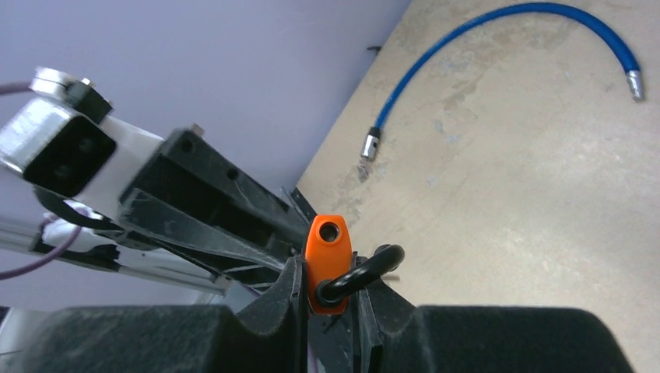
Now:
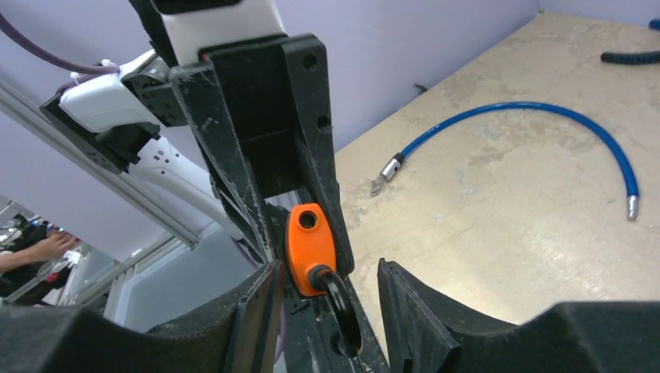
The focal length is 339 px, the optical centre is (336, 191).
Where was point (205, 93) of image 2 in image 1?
moved
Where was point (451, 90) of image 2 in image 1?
[403, 38]
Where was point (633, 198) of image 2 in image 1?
[634, 74]
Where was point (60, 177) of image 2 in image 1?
[83, 278]
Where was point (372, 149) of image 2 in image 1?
[348, 133]
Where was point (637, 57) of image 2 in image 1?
out of view
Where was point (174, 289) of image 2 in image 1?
hidden
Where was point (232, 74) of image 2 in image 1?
moved
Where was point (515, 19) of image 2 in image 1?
out of view
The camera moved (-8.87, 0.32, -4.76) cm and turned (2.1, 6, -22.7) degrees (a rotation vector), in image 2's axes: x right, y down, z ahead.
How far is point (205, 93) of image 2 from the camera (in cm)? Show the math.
In image 1: it moved, so can't triangulate
Depth by eye: about 16.3 cm
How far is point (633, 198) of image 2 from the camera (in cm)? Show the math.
In image 1: (634, 74)
Lens distortion: small
Corrected for the turn = (634, 74) rotated by (-2.1, -6, 22.7) degrees = (592, 202)
Shift in x = 592 - 633 = -41 px
Pixels from centre = 592 - 336 = 256 px
Depth = (focal length * move right - pixels from centre * move ahead) / shift = (339 * (-8.87) - 256 * (-4.76)) / (-41) = (-3006.93 - (-1218.56)) / (-41) = -1788.37 / (-41) = 43.6 cm
